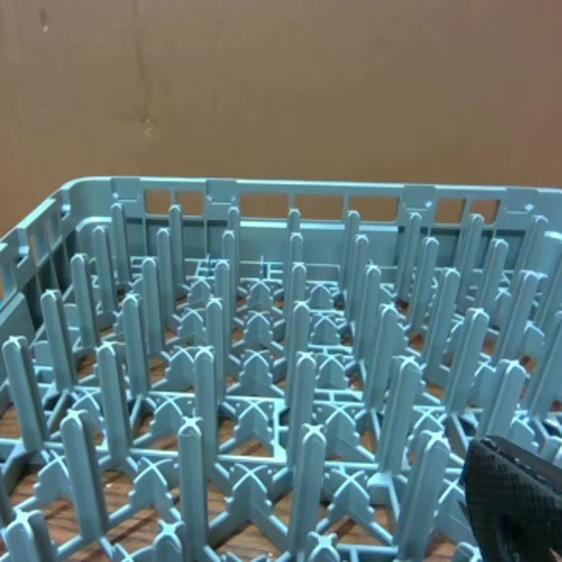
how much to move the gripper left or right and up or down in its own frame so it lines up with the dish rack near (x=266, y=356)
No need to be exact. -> The gripper should go 1 inch to the right and 6 inches down.
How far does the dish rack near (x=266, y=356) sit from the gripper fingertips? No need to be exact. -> Something like 11 inches.
